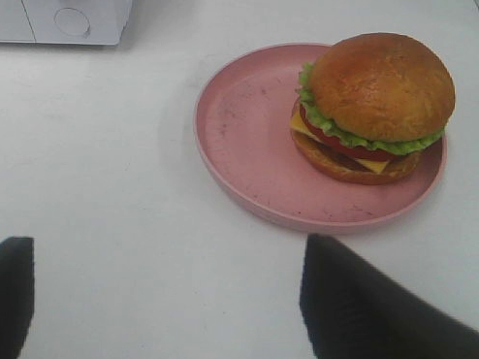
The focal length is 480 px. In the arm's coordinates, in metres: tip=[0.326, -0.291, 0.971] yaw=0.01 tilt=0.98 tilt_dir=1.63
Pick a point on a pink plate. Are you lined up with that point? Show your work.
Pink plate: at (251, 157)
Spot straight below the gripper: below the image
Gap right in the image ≈ 0.066 m
Gap up in the image ≈ 0.195 m
Image right, in the arm's axes = (cos(yaw), sin(yaw)) = (cos(0.01), sin(0.01)) = (1.000, 0.010)
Image up, in the arm's axes = (-sin(yaw), cos(yaw)) = (-0.010, 1.000)
Move = gap right × image right + gap up × image up = 0.066 × (1.000, 0.010) + 0.195 × (-0.010, 1.000) = (0.064, 0.196) m
Goal = tip + move = (0.326, -0.291) + (0.064, 0.196) = (0.390, -0.095) m
Length of the move = √(0.064² + 0.196²) = 0.206 m
Lined up (within 0.02 m)? 0.206 ≥ 0.02, so no
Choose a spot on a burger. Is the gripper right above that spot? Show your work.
Burger: at (376, 100)
Spot straight below the gripper: below the image
Gap right in the image ≈ 0.144 m
Gap up in the image ≈ 0.183 m
Image right, in the arm's axes = (cos(yaw), sin(yaw)) = (cos(0.01), sin(0.01)) = (1.000, 0.010)
Image up, in the arm's axes = (-sin(yaw), cos(yaw)) = (-0.010, 1.000)
Move = gap right × image right + gap up × image up = 0.144 × (1.000, 0.010) + 0.183 × (-0.010, 1.000) = (0.142, 0.184) m
Goal = tip + move = (0.326, -0.291) + (0.142, 0.184) = (0.468, -0.107) m
Length of the move = √(0.142² + 0.184²) = 0.232 m
Lined up (within 0.02 m)? 0.232 ≥ 0.02, so no
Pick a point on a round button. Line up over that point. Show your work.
Round button: at (73, 22)
Spot straight below the gripper: below the image
Gap right in the image ≈ -0.106 m
Gap up in the image ≈ 0.353 m
Image right, in the arm's axes = (cos(yaw), sin(yaw)) = (cos(0.01), sin(0.01)) = (1.000, 0.010)
Image up, in the arm's axes = (-sin(yaw), cos(yaw)) = (-0.010, 1.000)
Move = gap right × image right + gap up × image up = -0.106 × (1.000, 0.010) + 0.353 × (-0.010, 1.000) = (-0.110, 0.352) m
Goal = tip + move = (0.326, -0.291) + (-0.110, 0.352) = (0.216, 0.061) m
Length of the move = √((-0.110)² + 0.352²) = 0.369 m
Lined up before the move (within 0.02 m)? 0.369 ≥ 0.02, so no
